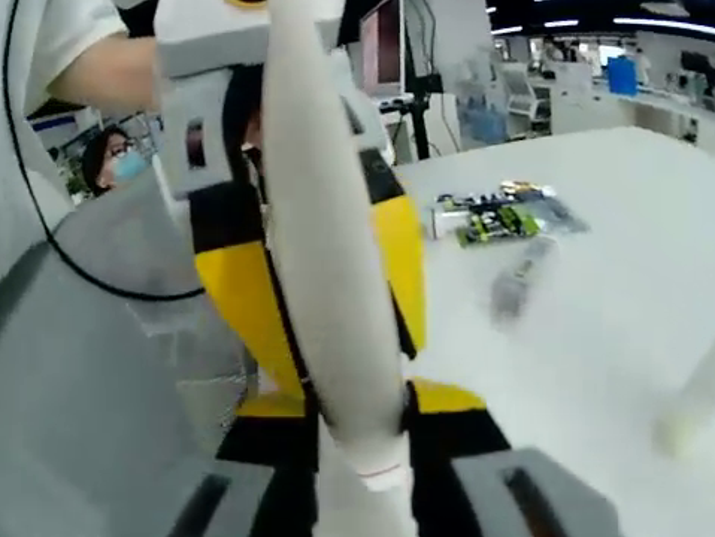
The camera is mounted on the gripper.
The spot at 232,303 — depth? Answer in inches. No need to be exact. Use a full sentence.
The camera sees the spot at 232,303 at a depth of 3 inches.
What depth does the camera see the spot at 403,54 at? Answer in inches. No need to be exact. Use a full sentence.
The camera is separated from the spot at 403,54 by 20 inches.
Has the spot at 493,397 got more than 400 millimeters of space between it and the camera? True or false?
false
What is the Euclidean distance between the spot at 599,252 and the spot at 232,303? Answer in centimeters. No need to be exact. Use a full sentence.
In the real scene, the spot at 599,252 and the spot at 232,303 are separated by 32 centimeters, point to point.
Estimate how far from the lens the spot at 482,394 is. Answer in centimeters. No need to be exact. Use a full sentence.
The depth of the spot at 482,394 is 17 centimeters.
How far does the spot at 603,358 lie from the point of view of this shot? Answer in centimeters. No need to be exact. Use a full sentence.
Along the camera's viewing axis, the spot at 603,358 is 16 centimeters out.
